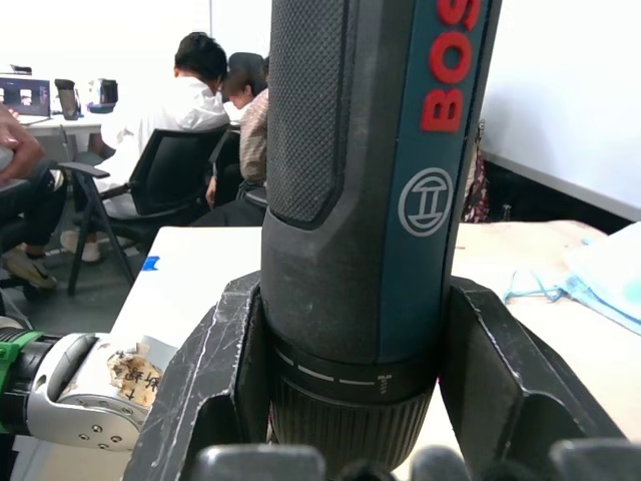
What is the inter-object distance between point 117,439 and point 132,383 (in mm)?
29

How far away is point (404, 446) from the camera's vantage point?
0.08m

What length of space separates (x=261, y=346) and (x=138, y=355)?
0.561 feet

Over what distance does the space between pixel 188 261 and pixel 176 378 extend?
1.710 feet

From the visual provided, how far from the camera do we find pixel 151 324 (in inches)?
16.50

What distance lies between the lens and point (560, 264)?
605mm

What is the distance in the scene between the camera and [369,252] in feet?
0.20

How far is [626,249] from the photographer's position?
0.54 meters

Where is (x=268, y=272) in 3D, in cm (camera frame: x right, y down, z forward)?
(-1.0, 0.6, 7.2)

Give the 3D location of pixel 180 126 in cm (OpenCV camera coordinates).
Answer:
(-50.7, -40.3, 138.6)

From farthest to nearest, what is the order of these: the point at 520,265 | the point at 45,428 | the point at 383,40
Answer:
the point at 520,265, the point at 45,428, the point at 383,40

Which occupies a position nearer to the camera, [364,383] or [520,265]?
[364,383]

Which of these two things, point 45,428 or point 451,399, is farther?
point 45,428

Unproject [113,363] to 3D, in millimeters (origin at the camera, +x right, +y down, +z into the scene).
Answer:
(-112, 65, 207)

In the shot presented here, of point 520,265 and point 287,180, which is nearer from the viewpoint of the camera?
point 287,180

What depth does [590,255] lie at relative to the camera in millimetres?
544

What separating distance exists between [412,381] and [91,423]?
190mm

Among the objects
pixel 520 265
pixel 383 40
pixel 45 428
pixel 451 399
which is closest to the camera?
pixel 383 40

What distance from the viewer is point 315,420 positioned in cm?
7.6

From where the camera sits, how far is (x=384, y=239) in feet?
0.20

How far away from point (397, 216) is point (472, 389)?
3.4 cm

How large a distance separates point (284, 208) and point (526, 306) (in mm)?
507

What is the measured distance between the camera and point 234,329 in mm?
67
